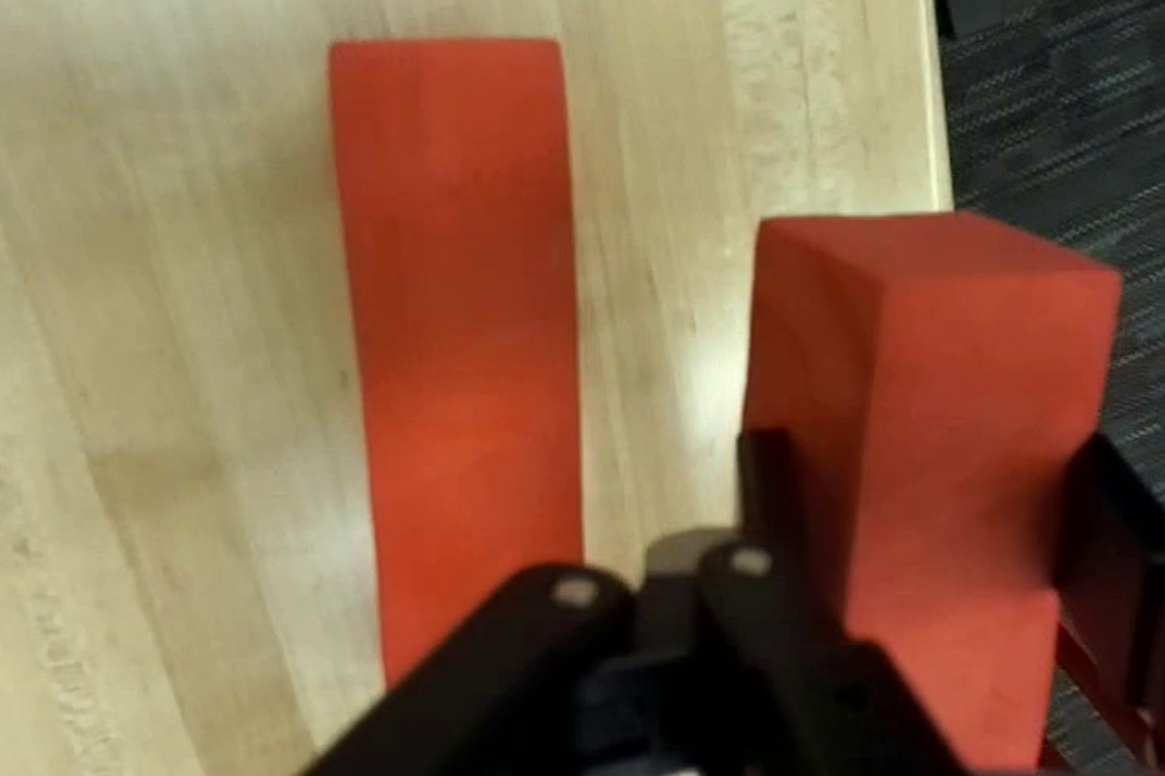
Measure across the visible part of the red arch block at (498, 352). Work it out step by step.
Real size ≈ 3.5 cm
Edge pixels: (357, 366), (577, 345)
Size in the image = √((577 - 357)² + (366 - 345)²) = 221 px
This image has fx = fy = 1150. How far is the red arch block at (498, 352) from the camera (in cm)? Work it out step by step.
Distance = focal length × real size / size in the image = 1150 × 3.5 / 221 = 18.2 cm
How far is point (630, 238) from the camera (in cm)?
26.4
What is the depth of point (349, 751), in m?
0.093
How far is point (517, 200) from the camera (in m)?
0.181
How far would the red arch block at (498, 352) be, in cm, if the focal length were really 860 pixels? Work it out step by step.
Distance = focal length × real size / size in the image = 860 × 3.5 / 221 = 13.6 cm
